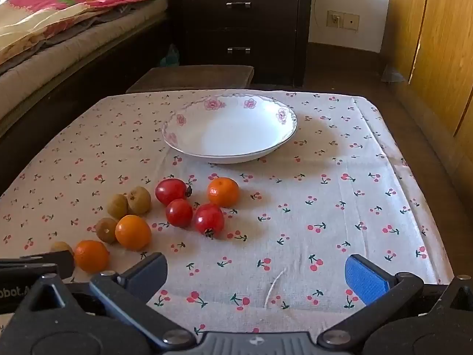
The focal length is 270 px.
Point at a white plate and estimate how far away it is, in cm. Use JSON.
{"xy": [238, 127], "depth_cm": 40.1}
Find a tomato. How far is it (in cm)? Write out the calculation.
Pixel: (209, 223)
Edges: (209, 203), (209, 237)
Apparent size = 237 − 203 = 34 px
Physical size ≈ 3.3 cm
Distance from the camera = focal length × physical size / apparent size = 270 × 3.3 / 34 = 26.2 cm
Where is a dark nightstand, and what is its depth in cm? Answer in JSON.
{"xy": [248, 18], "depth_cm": 91.2}
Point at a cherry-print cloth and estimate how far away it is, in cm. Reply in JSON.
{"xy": [337, 191], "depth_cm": 30.8}
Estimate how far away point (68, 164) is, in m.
0.342
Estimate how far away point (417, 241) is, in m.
0.248
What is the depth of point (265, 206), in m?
0.294
